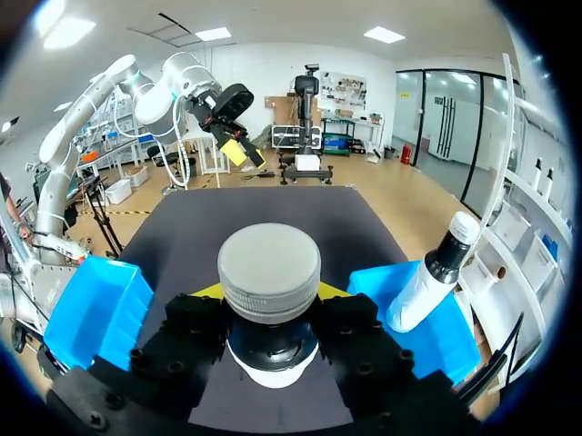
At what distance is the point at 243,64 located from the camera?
309.2 cm

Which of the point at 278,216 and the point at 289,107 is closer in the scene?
the point at 278,216

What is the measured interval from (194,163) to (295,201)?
2506mm

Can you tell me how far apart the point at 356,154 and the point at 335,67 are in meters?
2.08

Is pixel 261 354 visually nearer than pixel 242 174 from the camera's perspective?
Yes

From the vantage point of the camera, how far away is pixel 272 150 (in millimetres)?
3750

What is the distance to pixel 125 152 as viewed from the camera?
3.44 metres

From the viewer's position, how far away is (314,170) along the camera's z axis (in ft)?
7.95

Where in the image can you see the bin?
(447,343)

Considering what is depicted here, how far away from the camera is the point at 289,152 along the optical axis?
3.55 metres

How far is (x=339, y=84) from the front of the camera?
343.4 centimetres

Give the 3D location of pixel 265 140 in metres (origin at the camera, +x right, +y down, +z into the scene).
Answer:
(-0.293, -1.486, 3.763)

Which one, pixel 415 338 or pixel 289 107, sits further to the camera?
pixel 289 107

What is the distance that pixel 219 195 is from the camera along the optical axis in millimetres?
591

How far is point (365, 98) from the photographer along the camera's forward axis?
3.60 m

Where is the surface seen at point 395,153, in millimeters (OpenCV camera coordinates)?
(2754, -1407, 3874)

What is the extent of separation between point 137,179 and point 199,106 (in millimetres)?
2921

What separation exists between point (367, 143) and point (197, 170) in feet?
12.18
